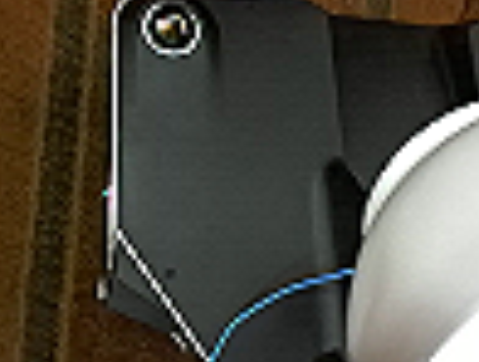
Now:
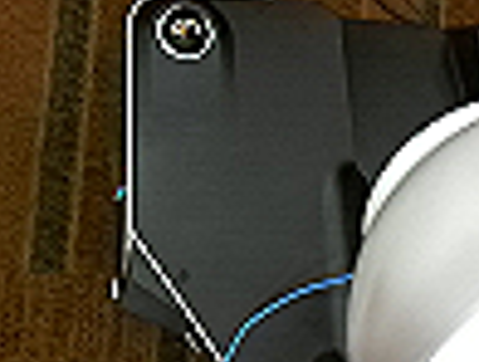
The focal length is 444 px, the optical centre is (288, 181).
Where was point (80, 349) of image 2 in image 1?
out of view
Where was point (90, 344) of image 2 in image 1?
out of view
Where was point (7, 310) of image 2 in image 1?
out of view
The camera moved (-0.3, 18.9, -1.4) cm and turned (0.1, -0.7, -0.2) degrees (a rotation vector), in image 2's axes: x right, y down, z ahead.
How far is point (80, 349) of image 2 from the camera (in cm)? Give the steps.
In image 1: out of view, so can't triangulate
Estimated depth ≈ 66.7 cm
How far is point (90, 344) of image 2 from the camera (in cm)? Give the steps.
In image 1: out of view, so can't triangulate
Estimated depth ≈ 67.1 cm
